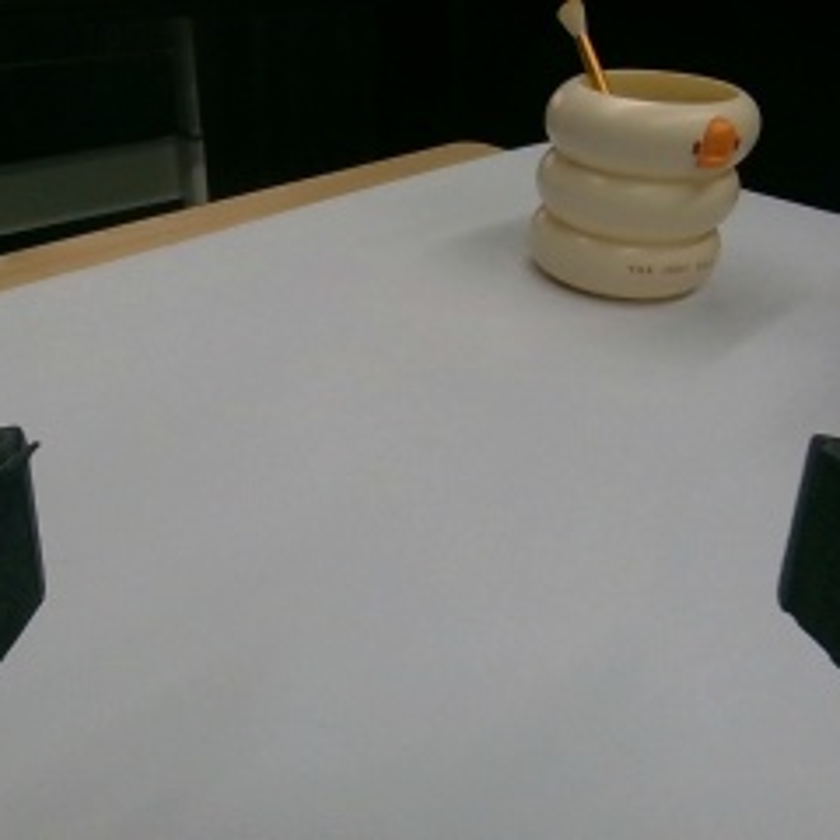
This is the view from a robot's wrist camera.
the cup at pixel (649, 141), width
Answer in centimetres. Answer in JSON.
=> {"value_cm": 9.6}
